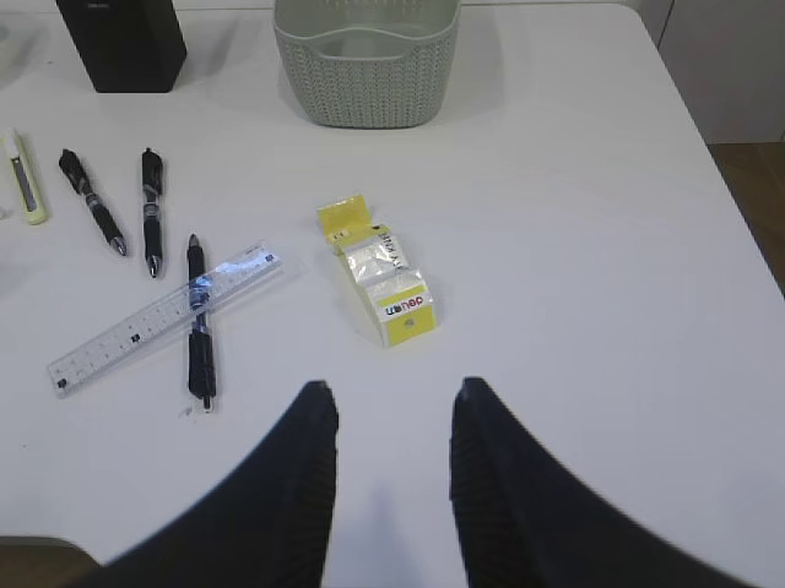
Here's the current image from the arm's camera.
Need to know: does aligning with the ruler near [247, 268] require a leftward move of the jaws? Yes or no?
Yes

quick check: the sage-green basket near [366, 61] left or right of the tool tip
Left

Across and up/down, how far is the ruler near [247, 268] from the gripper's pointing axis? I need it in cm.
Left 9.3 centimetres; down 9.9 centimetres

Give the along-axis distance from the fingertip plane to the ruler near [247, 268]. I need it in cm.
28.5 centimetres

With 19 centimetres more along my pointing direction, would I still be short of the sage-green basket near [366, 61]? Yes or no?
Yes

